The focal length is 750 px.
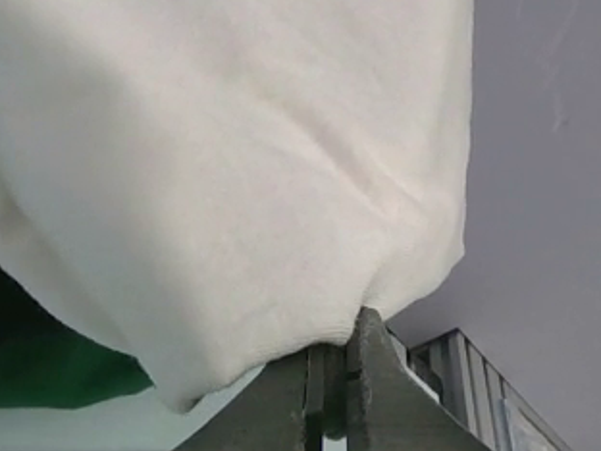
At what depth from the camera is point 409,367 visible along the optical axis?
0.59m

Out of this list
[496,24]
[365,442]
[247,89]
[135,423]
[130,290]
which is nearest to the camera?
[365,442]

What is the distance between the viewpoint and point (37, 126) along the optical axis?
125 mm

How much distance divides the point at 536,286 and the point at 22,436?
0.44 m

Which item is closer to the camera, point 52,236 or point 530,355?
point 52,236

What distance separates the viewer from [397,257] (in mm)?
154

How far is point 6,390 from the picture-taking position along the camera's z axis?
9.32 inches

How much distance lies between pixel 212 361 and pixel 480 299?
1.691 ft

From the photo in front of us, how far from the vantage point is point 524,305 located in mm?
607

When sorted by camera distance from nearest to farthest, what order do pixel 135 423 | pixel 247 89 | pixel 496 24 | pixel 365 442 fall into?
pixel 365 442 → pixel 247 89 → pixel 135 423 → pixel 496 24

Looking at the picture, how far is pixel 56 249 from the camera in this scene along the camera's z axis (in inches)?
5.04

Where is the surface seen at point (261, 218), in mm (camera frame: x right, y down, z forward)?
(-7, -1, 131)

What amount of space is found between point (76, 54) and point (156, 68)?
0.55 inches

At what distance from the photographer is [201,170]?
0.416ft

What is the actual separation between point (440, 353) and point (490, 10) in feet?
0.95

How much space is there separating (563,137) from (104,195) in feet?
1.44

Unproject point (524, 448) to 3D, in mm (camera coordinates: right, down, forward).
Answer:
(190, 188, 623)

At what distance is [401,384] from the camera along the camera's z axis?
0.10 meters

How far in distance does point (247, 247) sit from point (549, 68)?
1.299 feet

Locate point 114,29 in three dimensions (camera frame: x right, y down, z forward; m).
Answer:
(-0.032, -0.033, 0.131)

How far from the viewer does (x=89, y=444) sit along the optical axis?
27.3 centimetres

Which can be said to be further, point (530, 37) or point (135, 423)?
point (530, 37)

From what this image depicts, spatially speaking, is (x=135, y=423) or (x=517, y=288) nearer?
(x=135, y=423)
